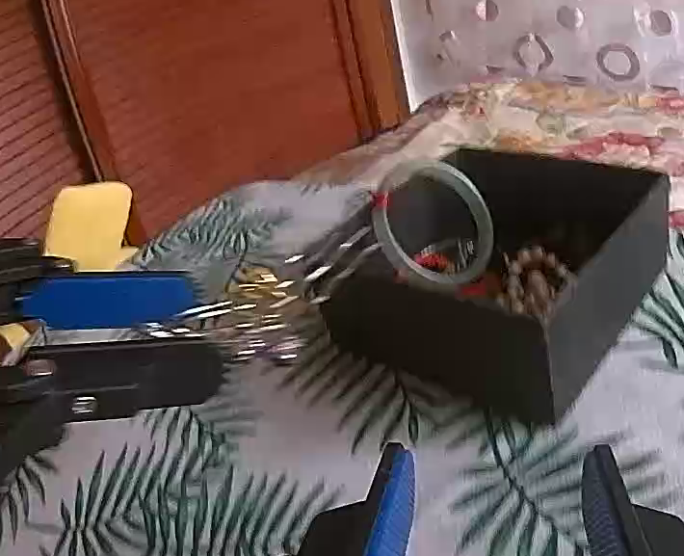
<question>Work out which of the spot at (x=527, y=395) and the spot at (x=556, y=93) is closer to the camera.</question>
<answer>The spot at (x=527, y=395).</answer>
<question>Work out which of the spot at (x=645, y=42) and the spot at (x=571, y=426) is closer to the camera.</question>
<answer>The spot at (x=571, y=426).</answer>
<question>Work out which of the spot at (x=90, y=70) and the spot at (x=517, y=515) is closer to the camera.</question>
<answer>The spot at (x=517, y=515).</answer>
<question>Say how far the spot at (x=90, y=70) is from the spot at (x=571, y=426).</question>
<answer>96.5 cm.</answer>
